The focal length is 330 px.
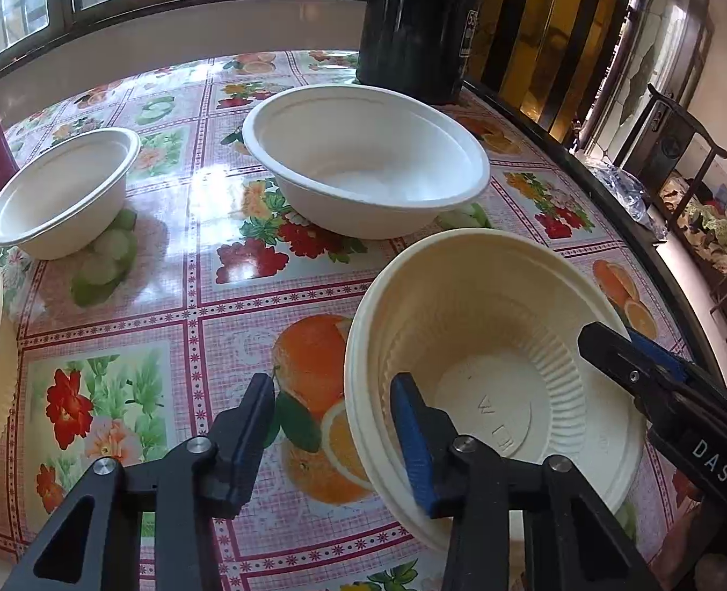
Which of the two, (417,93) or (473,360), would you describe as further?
(417,93)

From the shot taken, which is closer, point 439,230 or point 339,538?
point 339,538

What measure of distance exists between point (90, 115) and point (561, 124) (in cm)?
167.9

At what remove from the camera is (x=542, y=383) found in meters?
0.157

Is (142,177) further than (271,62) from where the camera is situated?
No

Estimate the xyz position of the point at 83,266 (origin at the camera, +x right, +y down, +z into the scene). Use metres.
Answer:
(-0.175, -0.019, 0.153)

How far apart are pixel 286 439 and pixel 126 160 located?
0.593 feet

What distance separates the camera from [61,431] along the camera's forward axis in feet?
0.328

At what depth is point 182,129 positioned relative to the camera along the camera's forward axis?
26.0 centimetres

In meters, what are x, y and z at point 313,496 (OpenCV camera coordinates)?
(-0.018, 0.081, 0.115)

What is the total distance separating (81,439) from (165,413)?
1.97 inches

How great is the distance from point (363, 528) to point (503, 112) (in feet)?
1.701

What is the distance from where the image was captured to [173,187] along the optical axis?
8.10 inches

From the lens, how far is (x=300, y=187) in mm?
141

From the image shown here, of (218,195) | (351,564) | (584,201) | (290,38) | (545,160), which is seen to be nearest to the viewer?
(351,564)

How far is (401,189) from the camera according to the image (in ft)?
0.780

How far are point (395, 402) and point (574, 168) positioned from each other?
1.297 feet

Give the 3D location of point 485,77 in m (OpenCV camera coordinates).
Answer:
(0.553, -0.931, 1.135)

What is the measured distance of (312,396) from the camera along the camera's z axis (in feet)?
0.461

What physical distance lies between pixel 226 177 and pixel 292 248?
0.295 feet

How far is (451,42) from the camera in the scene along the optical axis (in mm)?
306

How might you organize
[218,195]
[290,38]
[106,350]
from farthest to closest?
[290,38]
[218,195]
[106,350]

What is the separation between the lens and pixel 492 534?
0.049 m
